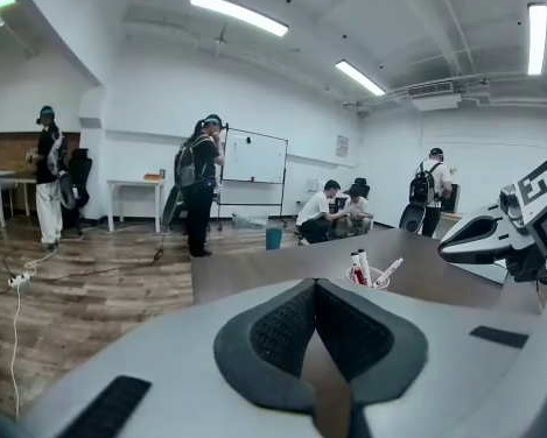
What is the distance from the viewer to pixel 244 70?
8.559 feet

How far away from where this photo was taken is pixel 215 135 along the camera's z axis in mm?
1744

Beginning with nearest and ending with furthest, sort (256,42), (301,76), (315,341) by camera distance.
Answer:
(315,341) < (256,42) < (301,76)

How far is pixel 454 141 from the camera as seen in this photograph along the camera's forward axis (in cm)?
208.2

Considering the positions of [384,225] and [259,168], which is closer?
[259,168]

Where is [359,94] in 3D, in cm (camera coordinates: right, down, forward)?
(190.4, -288.5, 313.2)

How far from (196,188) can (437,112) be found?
179.81 inches

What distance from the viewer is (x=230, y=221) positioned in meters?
3.45

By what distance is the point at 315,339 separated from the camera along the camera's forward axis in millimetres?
281

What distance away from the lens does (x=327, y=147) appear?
3.75 m

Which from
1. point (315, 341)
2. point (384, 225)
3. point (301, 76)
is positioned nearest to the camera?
point (315, 341)

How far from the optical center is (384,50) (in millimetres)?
1738

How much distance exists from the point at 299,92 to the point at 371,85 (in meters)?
1.54

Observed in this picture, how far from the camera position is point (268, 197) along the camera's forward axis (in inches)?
136.77

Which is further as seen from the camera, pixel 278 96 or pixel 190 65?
pixel 278 96

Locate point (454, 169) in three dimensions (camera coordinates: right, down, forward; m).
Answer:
(2.975, -0.747, 1.904)

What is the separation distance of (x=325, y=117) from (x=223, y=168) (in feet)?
8.53

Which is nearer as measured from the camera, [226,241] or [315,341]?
[315,341]

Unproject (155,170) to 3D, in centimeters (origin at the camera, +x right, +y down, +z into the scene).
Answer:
(-194.2, -71.7, 265.9)

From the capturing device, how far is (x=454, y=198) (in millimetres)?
1841

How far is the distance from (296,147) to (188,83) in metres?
2.34

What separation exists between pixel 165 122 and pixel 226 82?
4.108 ft

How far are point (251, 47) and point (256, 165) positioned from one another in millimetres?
2134
